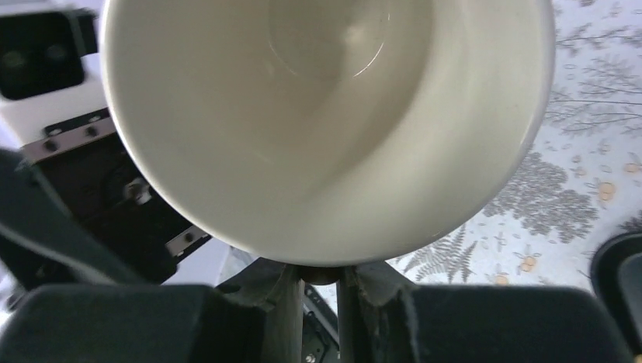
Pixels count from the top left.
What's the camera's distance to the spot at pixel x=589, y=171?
About 31 centimetres
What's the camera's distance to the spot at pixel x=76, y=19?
About 17 centimetres
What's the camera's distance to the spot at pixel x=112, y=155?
About 18 centimetres
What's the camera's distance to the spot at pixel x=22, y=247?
About 15 centimetres
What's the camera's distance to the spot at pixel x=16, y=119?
About 16 centimetres
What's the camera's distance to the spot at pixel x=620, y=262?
About 28 centimetres
